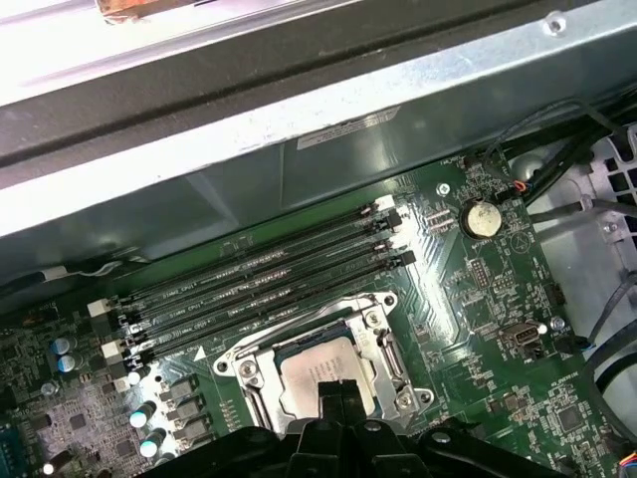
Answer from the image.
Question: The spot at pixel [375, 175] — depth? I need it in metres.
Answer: 0.200 metres

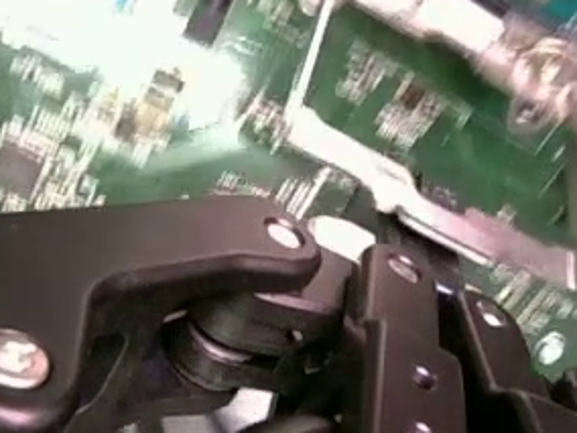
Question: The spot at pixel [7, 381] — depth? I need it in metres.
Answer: 0.069 metres

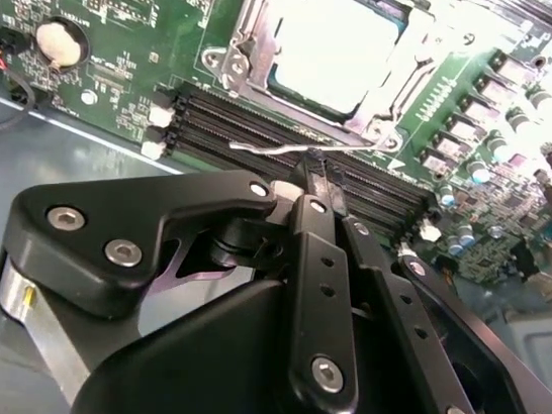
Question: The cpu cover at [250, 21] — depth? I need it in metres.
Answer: 0.163 metres

